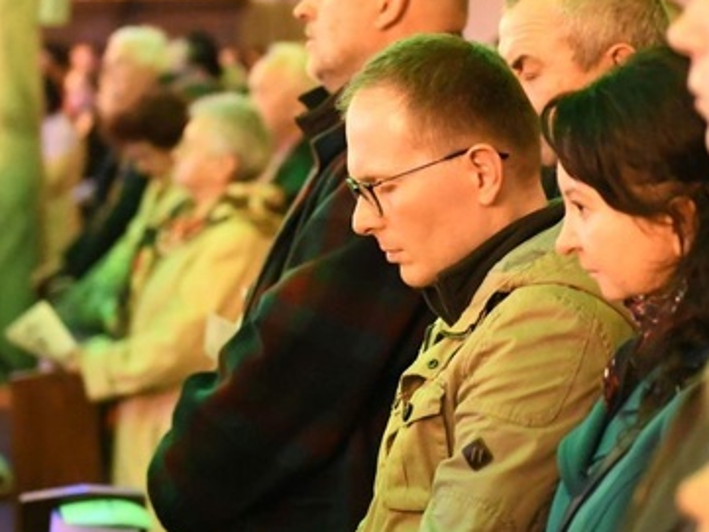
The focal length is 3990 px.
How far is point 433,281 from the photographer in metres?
5.84

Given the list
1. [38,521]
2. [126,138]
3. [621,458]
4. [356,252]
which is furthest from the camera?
[126,138]

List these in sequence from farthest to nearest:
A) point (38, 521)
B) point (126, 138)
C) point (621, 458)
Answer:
point (126, 138)
point (38, 521)
point (621, 458)

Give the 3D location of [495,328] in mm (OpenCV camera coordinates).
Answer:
(185, 82, 5212)

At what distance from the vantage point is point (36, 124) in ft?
61.6

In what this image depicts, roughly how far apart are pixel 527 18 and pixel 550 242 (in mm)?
1038

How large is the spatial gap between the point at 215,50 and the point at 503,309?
19008 mm

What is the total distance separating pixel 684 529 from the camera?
3.35 m

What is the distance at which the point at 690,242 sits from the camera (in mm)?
4459

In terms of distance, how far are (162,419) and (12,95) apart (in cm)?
747

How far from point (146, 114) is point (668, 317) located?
9691 millimetres

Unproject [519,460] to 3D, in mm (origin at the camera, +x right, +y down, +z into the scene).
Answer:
(208, 245, 5035)

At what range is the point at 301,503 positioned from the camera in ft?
22.5

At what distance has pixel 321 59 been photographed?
7.30 metres

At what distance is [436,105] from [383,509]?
0.63 metres

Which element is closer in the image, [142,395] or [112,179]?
[142,395]

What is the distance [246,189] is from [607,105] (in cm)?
658

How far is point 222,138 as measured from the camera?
11.5 m

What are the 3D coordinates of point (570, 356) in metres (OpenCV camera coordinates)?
(0.28, 0.12, 5.14)

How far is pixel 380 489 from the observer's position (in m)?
5.68

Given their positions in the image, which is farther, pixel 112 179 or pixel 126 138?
pixel 112 179

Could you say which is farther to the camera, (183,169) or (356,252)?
(183,169)

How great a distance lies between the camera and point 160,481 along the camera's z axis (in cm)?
689
